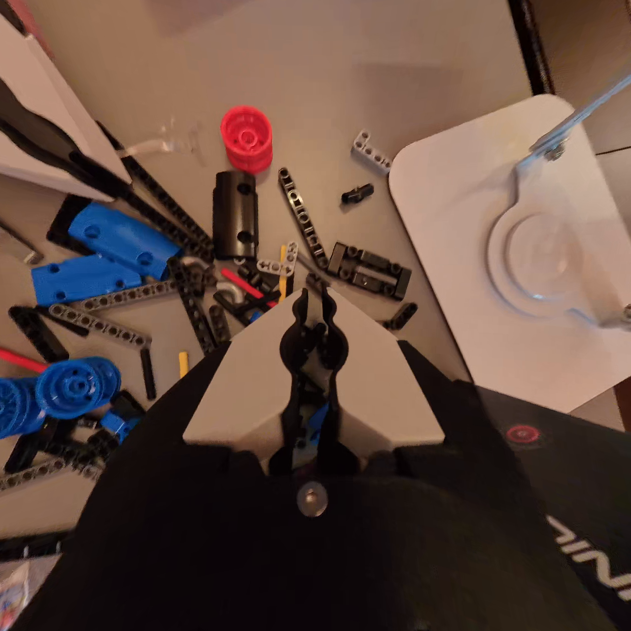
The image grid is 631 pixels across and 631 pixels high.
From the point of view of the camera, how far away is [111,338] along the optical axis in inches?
6.44

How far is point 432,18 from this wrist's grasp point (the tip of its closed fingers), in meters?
0.23

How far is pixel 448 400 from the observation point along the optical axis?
0.07 meters

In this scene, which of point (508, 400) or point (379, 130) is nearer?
point (508, 400)

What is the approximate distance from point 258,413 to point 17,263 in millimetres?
194

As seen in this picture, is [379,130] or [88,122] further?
[379,130]

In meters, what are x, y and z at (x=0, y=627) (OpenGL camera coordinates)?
(-0.172, -0.170, -0.145)

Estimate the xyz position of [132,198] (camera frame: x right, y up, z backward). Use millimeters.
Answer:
(-112, 72, -163)

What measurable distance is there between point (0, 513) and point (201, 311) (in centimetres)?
16.1

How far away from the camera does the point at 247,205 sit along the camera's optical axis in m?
0.17

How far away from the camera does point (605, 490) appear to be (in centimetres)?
8.3

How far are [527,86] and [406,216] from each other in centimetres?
15.1

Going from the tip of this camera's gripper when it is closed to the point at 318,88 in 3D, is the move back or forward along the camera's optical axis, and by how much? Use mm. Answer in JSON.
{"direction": "forward", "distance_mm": 34}

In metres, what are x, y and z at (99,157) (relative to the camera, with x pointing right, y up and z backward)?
(-0.117, 0.085, -0.143)

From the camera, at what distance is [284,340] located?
9.5 cm

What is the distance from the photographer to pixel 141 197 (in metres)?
0.17

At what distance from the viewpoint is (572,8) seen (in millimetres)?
216

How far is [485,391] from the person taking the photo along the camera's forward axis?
0.535 feet

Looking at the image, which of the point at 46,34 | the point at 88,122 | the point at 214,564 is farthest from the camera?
the point at 46,34

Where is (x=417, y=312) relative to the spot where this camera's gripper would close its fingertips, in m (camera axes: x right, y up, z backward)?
(0.073, -0.013, -0.038)

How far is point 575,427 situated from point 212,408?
0.471 feet

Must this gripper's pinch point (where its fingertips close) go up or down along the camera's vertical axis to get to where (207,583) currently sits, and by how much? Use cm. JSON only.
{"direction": "down", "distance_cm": 5.5}

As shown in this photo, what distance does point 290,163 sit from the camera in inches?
7.19

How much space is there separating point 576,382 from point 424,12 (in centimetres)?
30.1

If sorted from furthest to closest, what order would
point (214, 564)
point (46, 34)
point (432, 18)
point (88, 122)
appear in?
point (432, 18) > point (46, 34) > point (88, 122) > point (214, 564)

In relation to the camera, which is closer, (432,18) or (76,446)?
(76,446)

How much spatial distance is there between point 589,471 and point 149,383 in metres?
0.21
